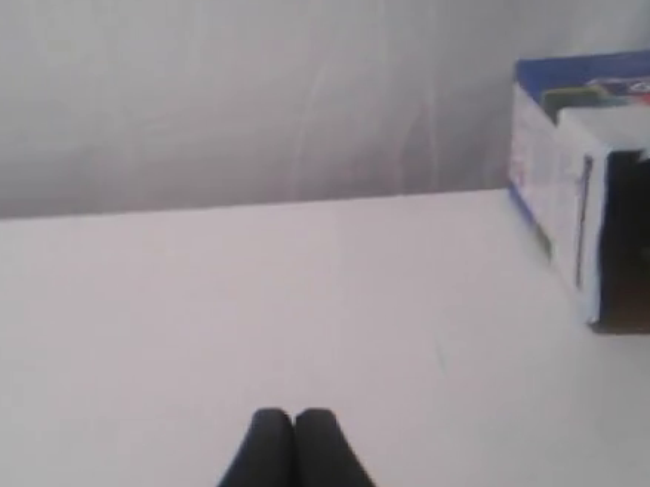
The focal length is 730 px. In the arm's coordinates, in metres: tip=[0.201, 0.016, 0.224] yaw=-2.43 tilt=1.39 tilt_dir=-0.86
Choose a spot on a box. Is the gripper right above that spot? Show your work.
Box: pixel (634, 166)
Spot straight below the gripper: below the image
Offset right in the image ≈ 0.218 m
Offset up in the image ≈ 0.344 m
Image right, in the arm's axes = (cos(yaw), sin(yaw)) = (cos(-2.43), sin(-2.43)) = (-0.757, -0.653)
Image up, in the arm's axes = (-sin(yaw), cos(yaw)) = (0.653, -0.757)
Move = offset right × image right + offset up × image up = 0.218 × (-0.757, -0.653) + 0.344 × (0.653, -0.757) = (0.060, -0.403) m
New position = tip + move = (0.201, 0.016) + (0.060, -0.403) = (0.261, -0.387) m
Distance to move = √(0.060² + (-0.403)²) = 0.407 m
Lined up (within 0.02 m)? 0.407 ≥ 0.02, so no
